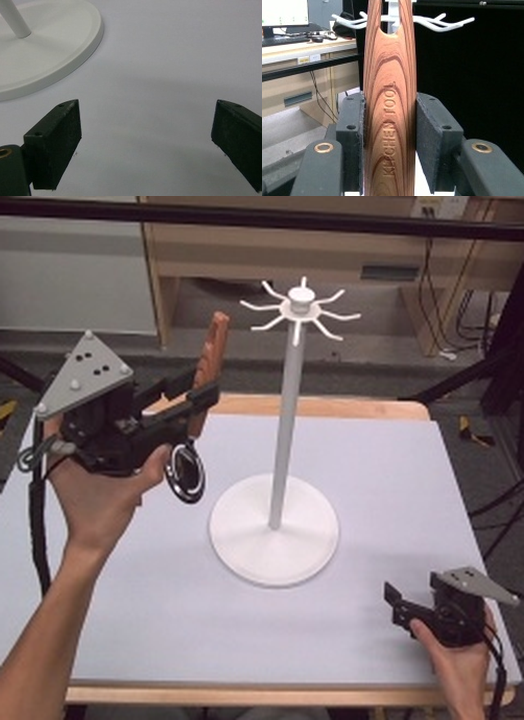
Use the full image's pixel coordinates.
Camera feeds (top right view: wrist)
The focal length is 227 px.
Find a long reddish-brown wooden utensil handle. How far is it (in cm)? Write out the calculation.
Location: (388, 115)
Edge pixels: (365, 99), (415, 99)
Span in pixels = 415 - 365 = 50 px
Real span: about 2.2 cm
Distance from the camera = focal length * real span / span in pixels = 227 * 2.2 / 50 = 10.0 cm
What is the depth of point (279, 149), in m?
1.735
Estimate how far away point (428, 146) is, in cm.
8.6
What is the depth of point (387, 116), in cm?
9.6
